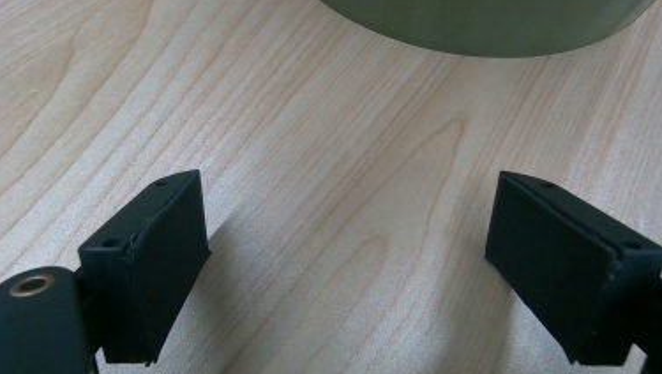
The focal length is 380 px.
Seen from the camera, point (262, 306) lies at a depth of 9.7 cm.
From the look of it, point (157, 110) is 12.4 cm from the camera.
Seen from the camera, point (60, 235) lies at a depth of 10.4 cm.
Between point (493, 172) and point (537, 353), the one that comes first in depth is point (537, 353).
Comparing how far point (597, 360) and point (212, 168) are from the camera, the farther is point (212, 168).
A string stretched from point (537, 353) to point (597, 360) would measure 3.0 cm.
The straight-line distance between point (60, 235) and point (262, 306) is 6.1 cm.
